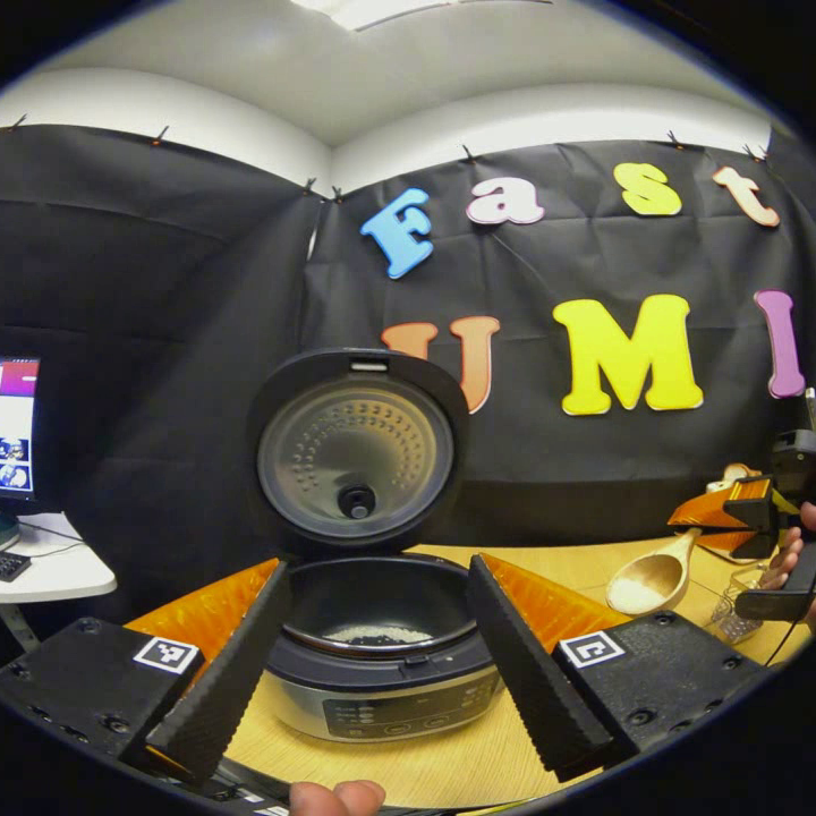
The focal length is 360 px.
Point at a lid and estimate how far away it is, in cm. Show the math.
Position in the image: (357, 411)
Opposite edges: (254, 457), (463, 445)
Size in the image = √((463 - 254)² + (457 - 445)²) = 209 px
True size ≈ 20.1 cm
Depth = focal length × true size / size in the image = 360 × 20.1 / 209 = 34.6 cm
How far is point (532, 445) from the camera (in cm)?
72.6
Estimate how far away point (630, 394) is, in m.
0.62
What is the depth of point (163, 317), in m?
0.77
